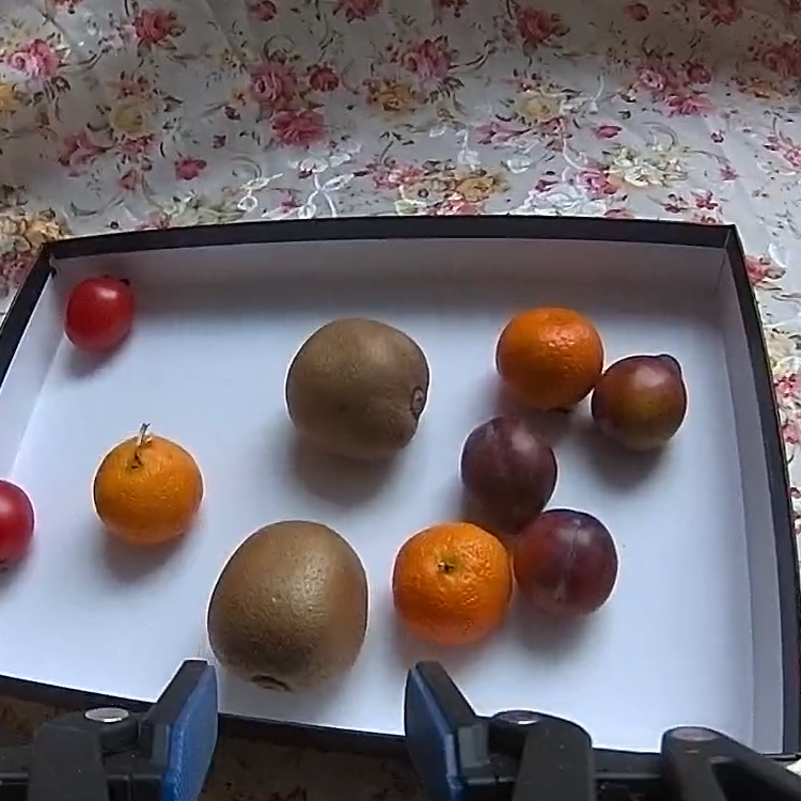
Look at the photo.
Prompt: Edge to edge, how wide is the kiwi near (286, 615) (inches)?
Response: 2.0 in

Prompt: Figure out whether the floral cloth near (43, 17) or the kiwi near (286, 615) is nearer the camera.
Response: the kiwi

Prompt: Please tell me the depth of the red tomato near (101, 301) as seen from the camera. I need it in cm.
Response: 35.3 cm

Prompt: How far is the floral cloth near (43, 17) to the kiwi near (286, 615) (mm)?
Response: 339 mm

